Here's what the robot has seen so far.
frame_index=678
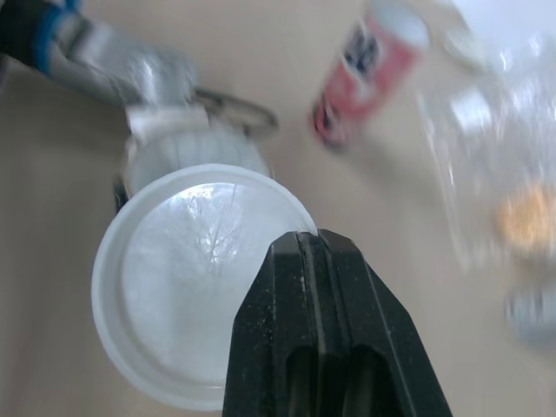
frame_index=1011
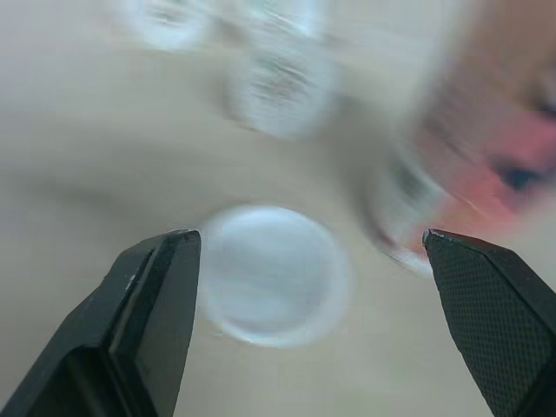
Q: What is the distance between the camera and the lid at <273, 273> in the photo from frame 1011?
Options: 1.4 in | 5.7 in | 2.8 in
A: 5.7 in
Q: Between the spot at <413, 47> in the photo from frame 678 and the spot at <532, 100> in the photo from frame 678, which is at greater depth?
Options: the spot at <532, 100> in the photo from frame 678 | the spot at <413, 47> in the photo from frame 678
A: the spot at <532, 100> in the photo from frame 678
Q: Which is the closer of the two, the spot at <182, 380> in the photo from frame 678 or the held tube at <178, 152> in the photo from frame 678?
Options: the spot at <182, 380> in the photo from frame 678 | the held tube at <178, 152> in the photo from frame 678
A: the spot at <182, 380> in the photo from frame 678
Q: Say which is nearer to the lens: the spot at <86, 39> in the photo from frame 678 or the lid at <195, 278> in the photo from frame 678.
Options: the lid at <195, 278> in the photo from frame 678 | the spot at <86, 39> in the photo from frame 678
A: the lid at <195, 278> in the photo from frame 678
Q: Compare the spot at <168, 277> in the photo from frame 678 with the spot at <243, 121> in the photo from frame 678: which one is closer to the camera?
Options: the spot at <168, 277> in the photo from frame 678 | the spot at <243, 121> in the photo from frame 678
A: the spot at <168, 277> in the photo from frame 678
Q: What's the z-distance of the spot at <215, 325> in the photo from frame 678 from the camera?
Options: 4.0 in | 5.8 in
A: 4.0 in
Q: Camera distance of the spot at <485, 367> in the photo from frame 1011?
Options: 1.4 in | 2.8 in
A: 2.8 in
